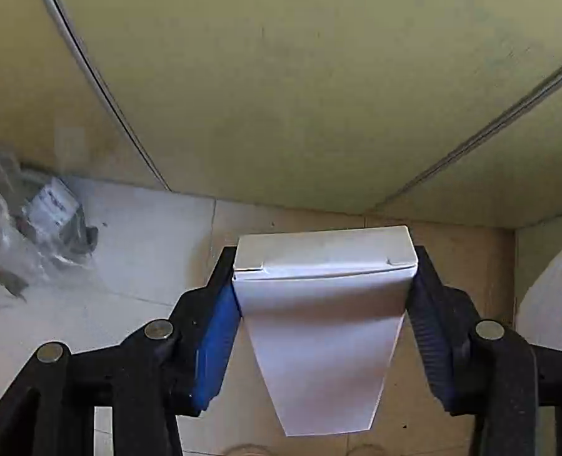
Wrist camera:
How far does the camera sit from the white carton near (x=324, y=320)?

The depth is 11.3 centimetres.

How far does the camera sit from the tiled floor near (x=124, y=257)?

The depth is 66.6 centimetres.

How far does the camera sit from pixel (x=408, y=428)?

The depth is 66.3 centimetres.

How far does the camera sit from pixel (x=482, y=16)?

The depth is 17.5 centimetres.

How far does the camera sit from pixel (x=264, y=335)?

The depth is 11.8 centimetres.

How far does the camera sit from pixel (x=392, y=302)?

The depth is 10.9 centimetres.

